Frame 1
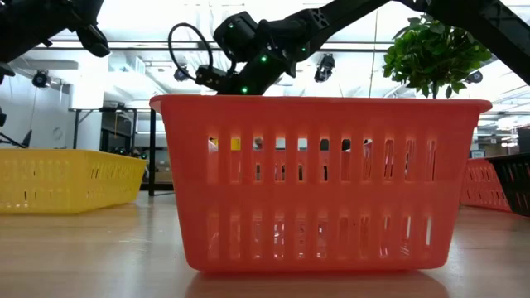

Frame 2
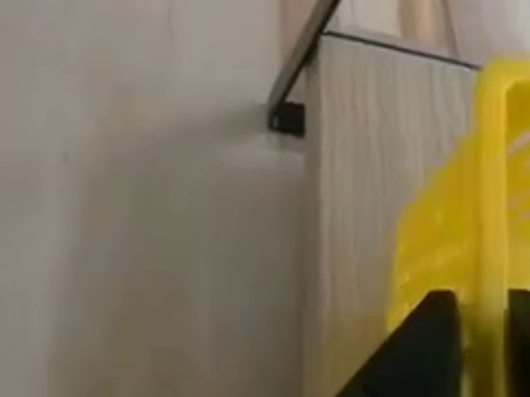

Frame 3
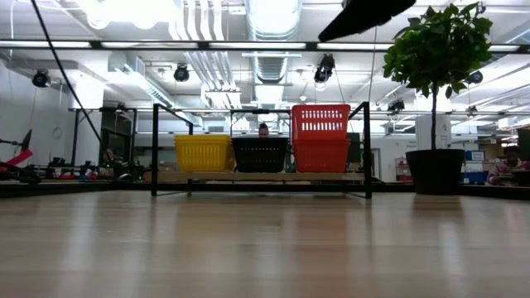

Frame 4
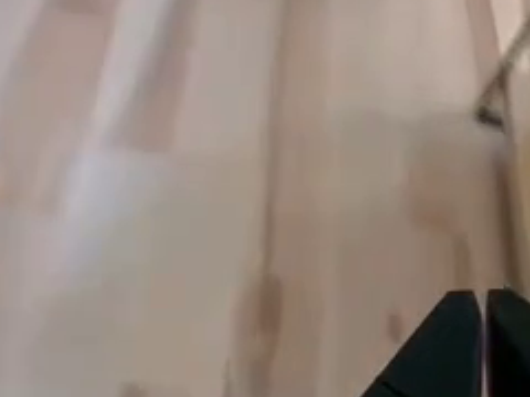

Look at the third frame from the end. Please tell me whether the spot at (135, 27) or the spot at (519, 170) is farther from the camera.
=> The spot at (135, 27), by depth.
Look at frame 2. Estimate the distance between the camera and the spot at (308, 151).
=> 18.1 cm from the camera.
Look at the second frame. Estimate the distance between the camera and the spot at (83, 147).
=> Somewhere near 20.8 cm.
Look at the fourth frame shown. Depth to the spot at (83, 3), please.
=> I'd estimate 45.8 cm.
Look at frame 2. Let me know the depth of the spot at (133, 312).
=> Depth: 19.4 cm.
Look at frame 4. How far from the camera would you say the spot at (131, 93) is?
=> Roughly 42.4 cm.
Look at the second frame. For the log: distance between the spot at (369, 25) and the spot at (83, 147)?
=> Just about 10.4 cm.
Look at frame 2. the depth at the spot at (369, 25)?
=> About 25.0 cm from the camera.
